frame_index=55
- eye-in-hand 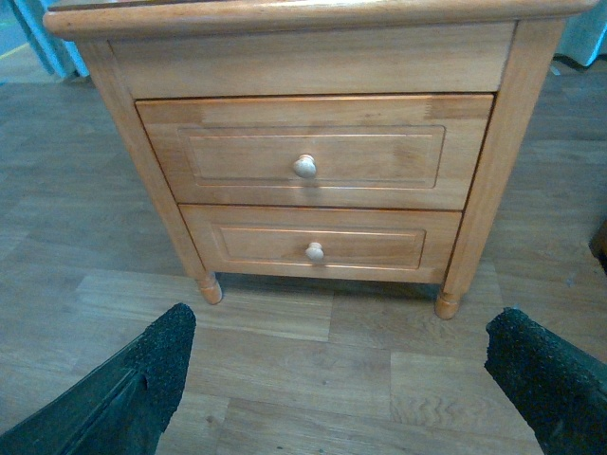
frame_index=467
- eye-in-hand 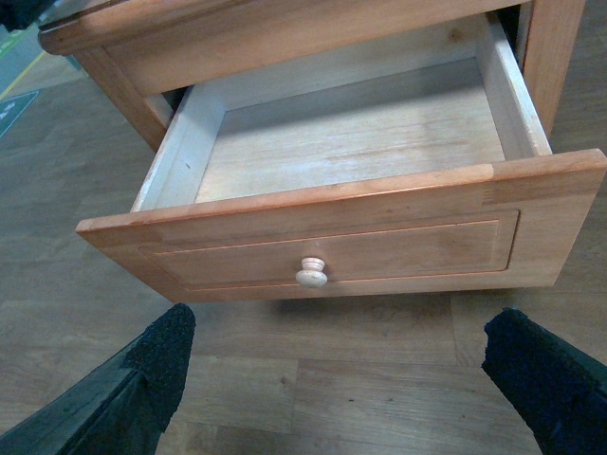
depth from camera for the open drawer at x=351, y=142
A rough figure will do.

17 in

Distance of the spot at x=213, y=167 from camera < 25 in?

yes

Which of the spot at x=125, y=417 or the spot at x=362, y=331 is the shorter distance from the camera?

the spot at x=125, y=417

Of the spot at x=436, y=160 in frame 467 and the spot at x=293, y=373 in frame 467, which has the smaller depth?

the spot at x=436, y=160 in frame 467

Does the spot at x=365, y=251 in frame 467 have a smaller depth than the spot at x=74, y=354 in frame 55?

yes

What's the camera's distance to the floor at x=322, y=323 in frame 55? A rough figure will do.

26 in

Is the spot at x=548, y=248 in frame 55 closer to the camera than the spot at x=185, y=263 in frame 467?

no

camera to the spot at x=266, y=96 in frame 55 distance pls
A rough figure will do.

15 in

